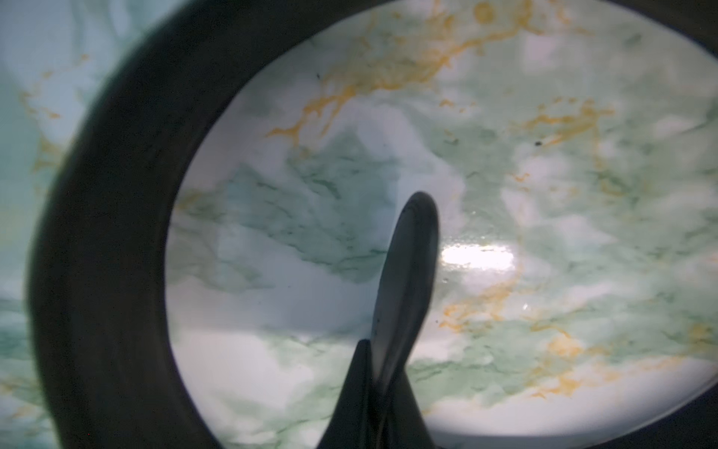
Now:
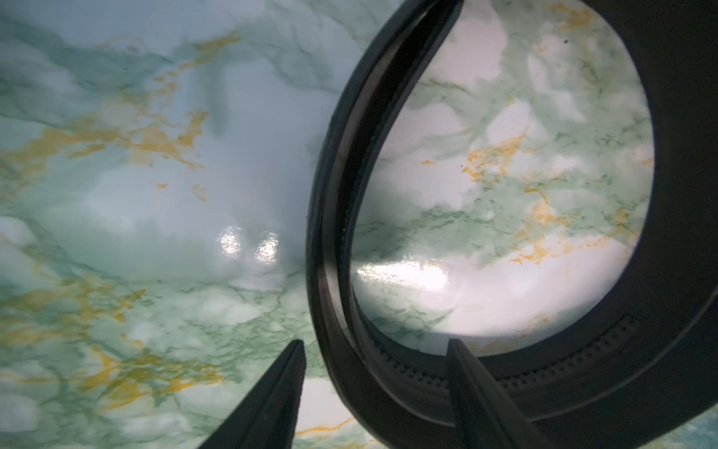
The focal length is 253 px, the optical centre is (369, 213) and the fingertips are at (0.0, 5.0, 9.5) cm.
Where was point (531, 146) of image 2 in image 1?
[530, 285]
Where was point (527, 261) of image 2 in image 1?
[551, 394]
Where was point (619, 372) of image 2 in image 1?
out of view
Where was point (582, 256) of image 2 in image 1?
[638, 380]
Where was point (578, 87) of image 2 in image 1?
[594, 205]
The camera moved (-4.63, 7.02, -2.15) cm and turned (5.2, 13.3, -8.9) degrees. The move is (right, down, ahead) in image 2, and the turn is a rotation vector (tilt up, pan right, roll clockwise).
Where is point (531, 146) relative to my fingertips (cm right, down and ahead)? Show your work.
Same point in image 1: (530, 285)
Lens distortion: small
Without the rotation = (530, 285) rotated by (-5.2, -13.3, 8.9) degrees = (448, 320)
Disparity in y = 320 - 146 = 174 px
Pixels from centre = 320 - 213 = 107 px
Depth = (focal length * move down - pixels from centre * move ahead) / disparity = (253 * 7.02 - 107 * (-2.15)) / 174 = (1776.06 - (-230.05)) / 174 = 2006.11 / 174 = 11.5 cm
Right of the camera ~ 7.3 cm
Down from the camera ~ -2.8 cm
From the fingertips = (right, down, depth) - fingertips = (7.3, -2.8, 11.5) - (0.0, 5.0, 9.5) = (7.3, -7.8, 2.0) cm
Between the fingers? no
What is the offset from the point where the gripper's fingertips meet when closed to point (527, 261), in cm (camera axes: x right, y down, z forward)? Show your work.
Same point in image 1: (551, 394)
Lens distortion: small
Without the rotation = (551, 394) rotated by (-5.2, -13.3, 8.9) degrees = (454, 428)
Disparity in y = 428 - 261 = 167 px
Pixels from centre = 428 - 213 = 215 px
Depth = (focal length * move down - pixels from centre * move ahead) / disparity = (253 * 7.02 - 215 * (-2.15)) / 167 = (1776.06 - (-462.25)) / 167 = 2238.31 / 167 = 13.4 cm
Right of the camera = (x - centre x) * depth / focal length = (527 - 369) * 13.4 / 253 = 8.4 cm
Down from the camera = (y - centre y) * depth / focal length = (261 - 213) * 13.4 / 253 = 2.5 cm
From the fingertips = (right, down, depth) - fingertips = (8.4, 2.5, 13.4) - (0.0, 5.0, 9.5) = (8.4, -2.5, 3.9) cm
Between the fingers? no
